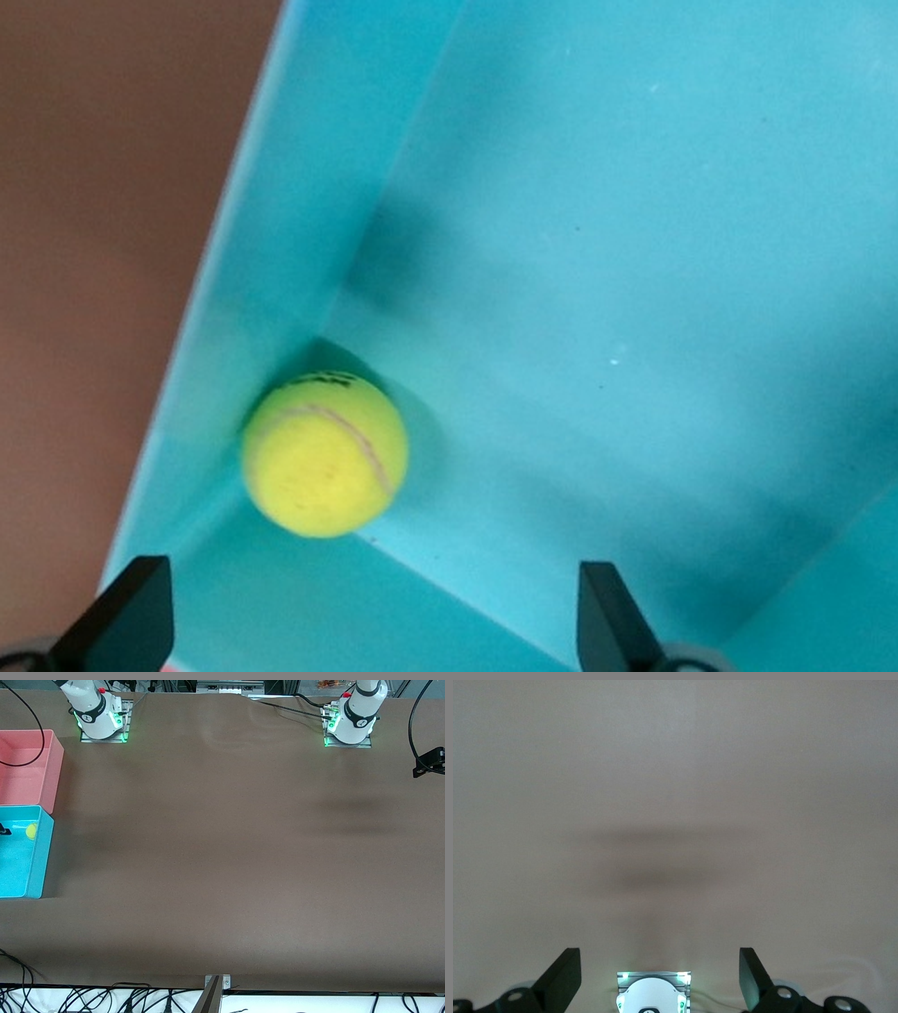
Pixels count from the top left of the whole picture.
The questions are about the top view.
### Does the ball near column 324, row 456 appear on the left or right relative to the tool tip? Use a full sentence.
To grasp the ball near column 324, row 456, the jaws have to slide left.

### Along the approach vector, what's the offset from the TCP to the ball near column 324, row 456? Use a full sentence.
Depth-wise, along the approach, the ball near column 324, row 456 lies in front of the fingers by 9.9 centimeters.

